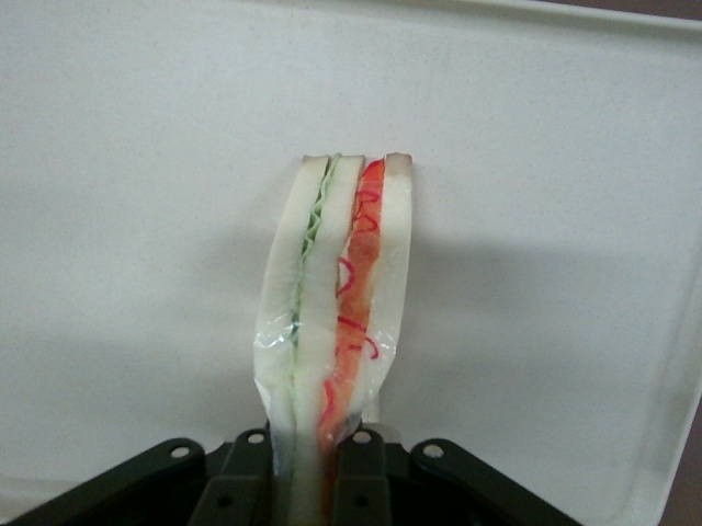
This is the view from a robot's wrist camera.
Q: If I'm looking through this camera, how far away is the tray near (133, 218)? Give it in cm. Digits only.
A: 19.2
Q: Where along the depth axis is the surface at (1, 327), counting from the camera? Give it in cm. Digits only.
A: 20.3
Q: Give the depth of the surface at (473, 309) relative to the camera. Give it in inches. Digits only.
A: 8.0
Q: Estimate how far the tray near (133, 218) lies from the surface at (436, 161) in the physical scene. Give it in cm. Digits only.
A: 13.9
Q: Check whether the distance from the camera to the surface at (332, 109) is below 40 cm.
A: yes
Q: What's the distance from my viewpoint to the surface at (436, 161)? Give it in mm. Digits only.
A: 187
